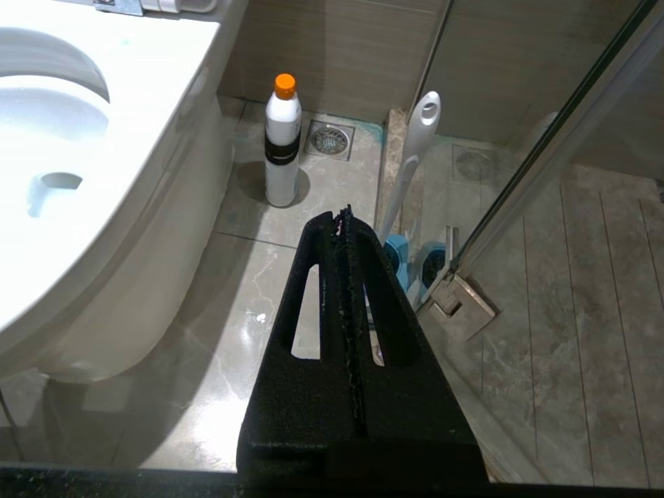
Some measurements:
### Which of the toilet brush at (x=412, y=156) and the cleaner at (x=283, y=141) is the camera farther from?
the cleaner

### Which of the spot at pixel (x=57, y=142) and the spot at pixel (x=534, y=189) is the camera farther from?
the spot at pixel (x=57, y=142)

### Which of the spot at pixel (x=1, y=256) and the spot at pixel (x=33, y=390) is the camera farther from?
the spot at pixel (x=33, y=390)

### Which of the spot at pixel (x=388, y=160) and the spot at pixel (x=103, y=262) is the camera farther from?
the spot at pixel (x=388, y=160)

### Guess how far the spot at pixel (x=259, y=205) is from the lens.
33.9 in

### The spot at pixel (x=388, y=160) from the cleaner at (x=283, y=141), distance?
10.0 in

